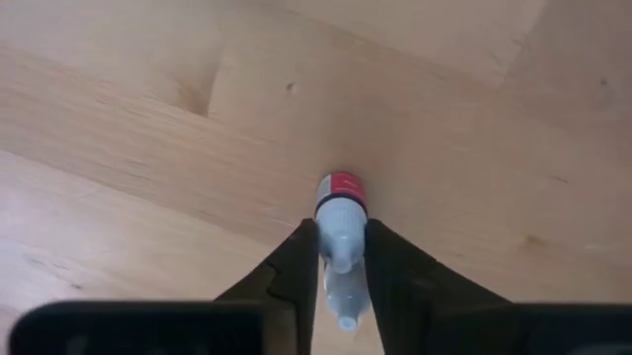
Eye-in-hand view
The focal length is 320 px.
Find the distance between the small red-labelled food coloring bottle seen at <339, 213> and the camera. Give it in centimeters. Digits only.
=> 10.1
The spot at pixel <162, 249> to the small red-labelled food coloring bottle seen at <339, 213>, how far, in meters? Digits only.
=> 0.095
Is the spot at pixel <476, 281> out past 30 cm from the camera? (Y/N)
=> N
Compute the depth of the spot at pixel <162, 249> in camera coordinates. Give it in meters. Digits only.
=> 0.149
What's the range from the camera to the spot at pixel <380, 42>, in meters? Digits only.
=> 0.108
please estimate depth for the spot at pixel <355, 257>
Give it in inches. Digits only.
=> 3.8
